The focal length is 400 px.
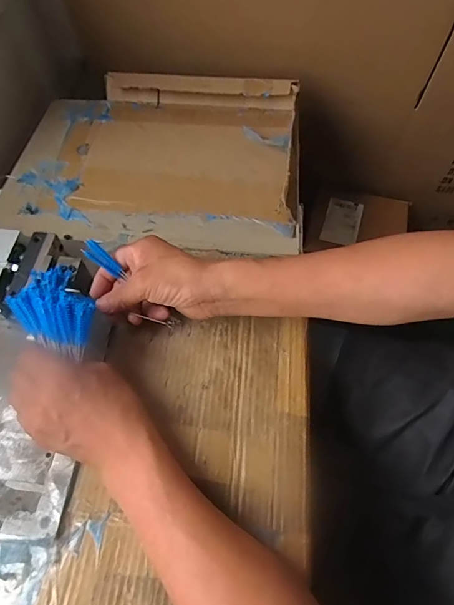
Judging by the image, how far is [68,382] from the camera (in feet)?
1.082

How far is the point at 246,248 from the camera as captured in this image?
495 millimetres

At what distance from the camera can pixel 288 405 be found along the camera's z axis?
1.314ft

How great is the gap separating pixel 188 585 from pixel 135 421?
12.6 cm

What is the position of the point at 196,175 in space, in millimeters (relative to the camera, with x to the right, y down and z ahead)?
(-43, -178, 558)

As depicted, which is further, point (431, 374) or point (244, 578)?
point (431, 374)

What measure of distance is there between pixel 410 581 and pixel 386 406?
0.178m

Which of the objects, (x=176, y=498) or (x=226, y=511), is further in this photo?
(x=226, y=511)

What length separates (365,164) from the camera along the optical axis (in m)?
0.861

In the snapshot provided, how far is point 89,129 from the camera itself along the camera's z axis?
622 millimetres

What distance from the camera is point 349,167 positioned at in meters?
0.869

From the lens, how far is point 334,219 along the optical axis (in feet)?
2.943

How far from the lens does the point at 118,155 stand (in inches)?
22.86

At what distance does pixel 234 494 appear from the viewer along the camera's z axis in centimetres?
35.9

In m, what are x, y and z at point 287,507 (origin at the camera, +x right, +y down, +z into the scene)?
(0.054, 0.182, 0.354)

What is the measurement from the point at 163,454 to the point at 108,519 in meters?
0.081

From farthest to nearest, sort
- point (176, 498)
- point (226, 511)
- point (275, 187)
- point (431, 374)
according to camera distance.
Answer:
point (275, 187) > point (431, 374) > point (226, 511) > point (176, 498)

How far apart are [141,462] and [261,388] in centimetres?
14.1

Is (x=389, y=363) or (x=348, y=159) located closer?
(x=389, y=363)

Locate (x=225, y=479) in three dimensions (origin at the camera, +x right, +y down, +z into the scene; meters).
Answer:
(-0.001, 0.163, 0.365)

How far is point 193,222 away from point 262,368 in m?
0.217

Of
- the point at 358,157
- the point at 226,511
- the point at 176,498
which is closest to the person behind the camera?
the point at 176,498

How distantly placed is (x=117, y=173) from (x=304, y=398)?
0.399 metres
